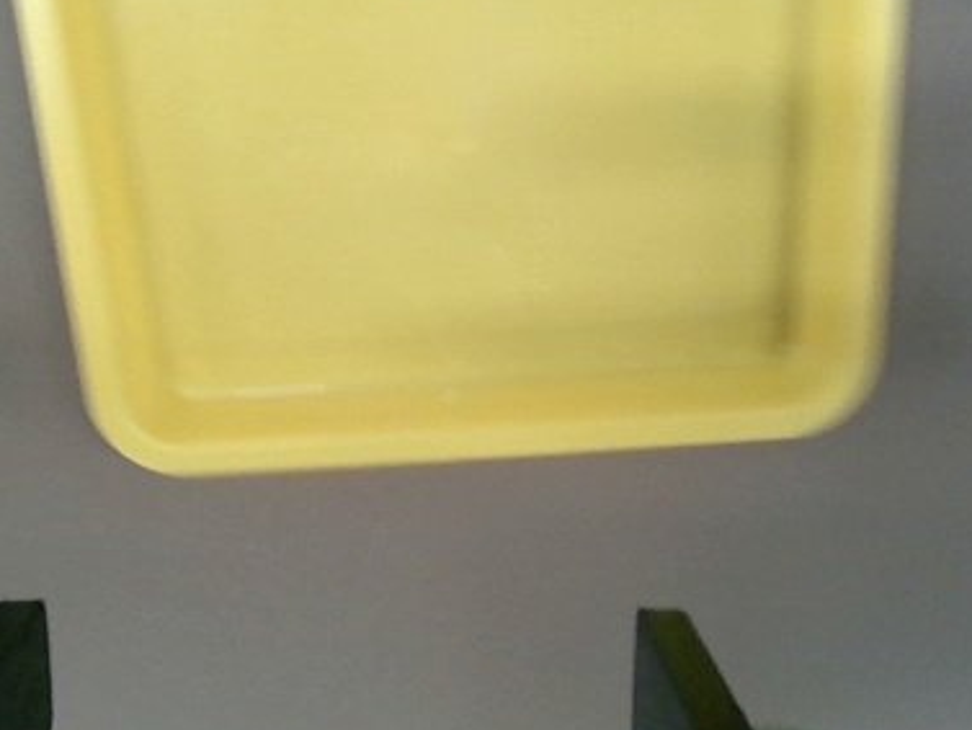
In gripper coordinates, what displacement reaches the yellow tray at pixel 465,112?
3.4 cm right, then 9.3 cm up, then 26.7 cm forward.
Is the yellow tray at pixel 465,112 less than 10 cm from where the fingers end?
No.
